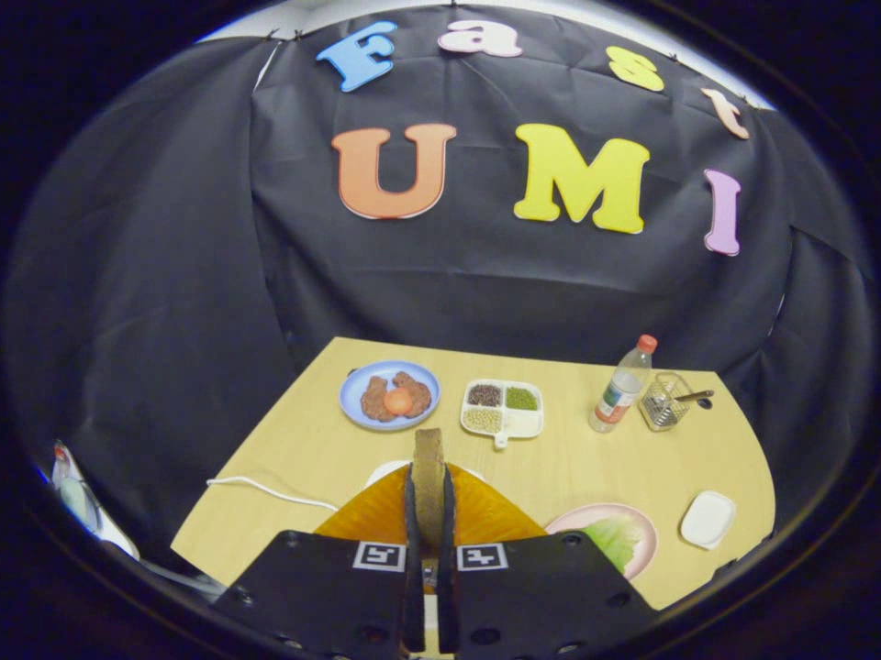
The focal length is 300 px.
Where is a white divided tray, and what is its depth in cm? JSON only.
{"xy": [521, 423], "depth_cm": 52.6}
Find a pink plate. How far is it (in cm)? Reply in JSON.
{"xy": [583, 516], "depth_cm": 32.0}
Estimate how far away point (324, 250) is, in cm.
72.8
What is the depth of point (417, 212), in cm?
67.6
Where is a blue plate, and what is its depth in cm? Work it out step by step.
Pixel: (386, 368)
Edges: (339, 395), (440, 395)
Span in pixels = 440 − 339 = 101 px
Physical span ≈ 20.8 cm
Distance from the camera = focal length × physical span ÷ span in pixels = 300 × 20.8 ÷ 101 = 61.8 cm
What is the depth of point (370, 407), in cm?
54.8
